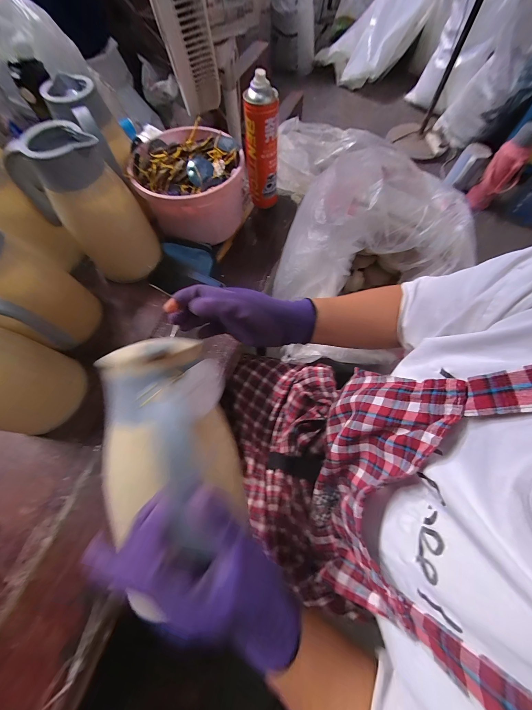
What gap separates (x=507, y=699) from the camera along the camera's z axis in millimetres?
133

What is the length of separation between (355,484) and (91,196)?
1.878 ft

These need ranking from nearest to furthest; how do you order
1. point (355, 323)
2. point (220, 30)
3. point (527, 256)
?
point (527, 256) < point (355, 323) < point (220, 30)

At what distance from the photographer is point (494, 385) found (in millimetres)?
183

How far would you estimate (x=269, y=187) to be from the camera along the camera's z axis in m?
0.602

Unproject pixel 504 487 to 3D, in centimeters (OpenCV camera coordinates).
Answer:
(15.3, 8.5, 16.2)

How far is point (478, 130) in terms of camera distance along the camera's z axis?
1618mm

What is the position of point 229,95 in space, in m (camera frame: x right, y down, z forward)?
(-0.119, -0.851, 0.831)

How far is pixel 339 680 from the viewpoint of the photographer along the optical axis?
0.226 m

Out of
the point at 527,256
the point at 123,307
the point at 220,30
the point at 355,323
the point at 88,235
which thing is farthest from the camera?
the point at 220,30

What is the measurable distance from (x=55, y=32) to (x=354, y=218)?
1201mm

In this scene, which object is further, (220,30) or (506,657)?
(220,30)

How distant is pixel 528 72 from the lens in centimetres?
124.7

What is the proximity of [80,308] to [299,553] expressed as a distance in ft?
1.829

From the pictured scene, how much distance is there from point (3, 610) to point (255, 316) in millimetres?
516

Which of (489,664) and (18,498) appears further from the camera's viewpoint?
(18,498)

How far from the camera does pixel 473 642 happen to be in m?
0.151

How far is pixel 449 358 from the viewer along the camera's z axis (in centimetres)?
23.7

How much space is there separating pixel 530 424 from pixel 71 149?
1.980ft

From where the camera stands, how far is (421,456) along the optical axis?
206mm

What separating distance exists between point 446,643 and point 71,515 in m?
0.466

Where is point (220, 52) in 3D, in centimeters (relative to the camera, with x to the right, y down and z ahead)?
(-13.1, -86.2, 72.0)

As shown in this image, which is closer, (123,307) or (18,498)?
(18,498)
